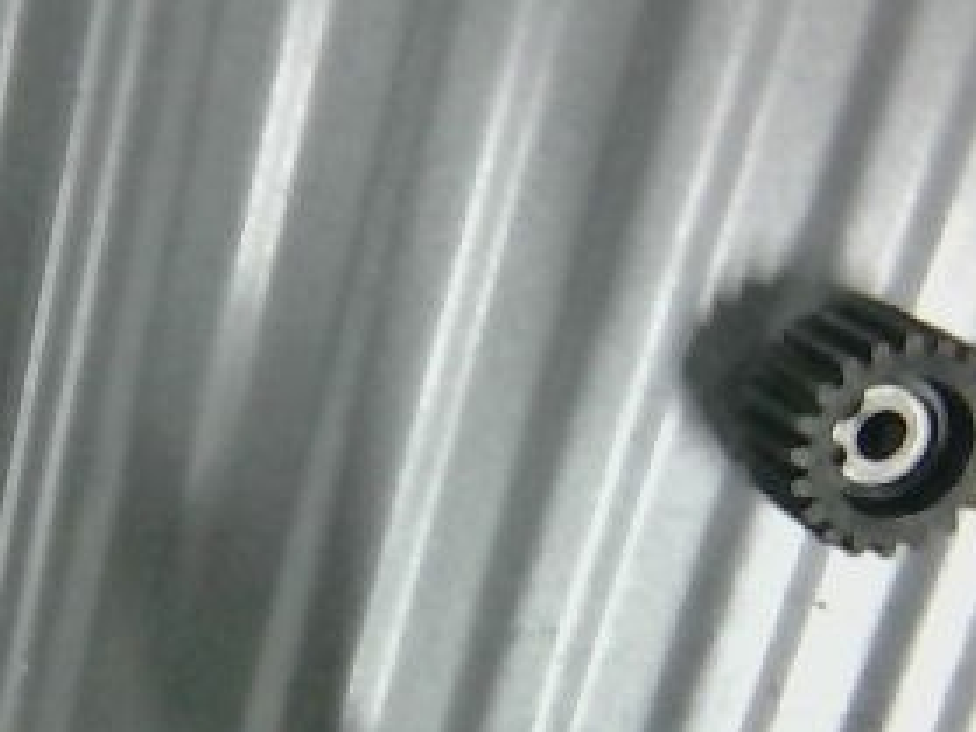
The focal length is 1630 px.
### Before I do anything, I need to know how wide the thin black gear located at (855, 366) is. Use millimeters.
23 millimetres or so.

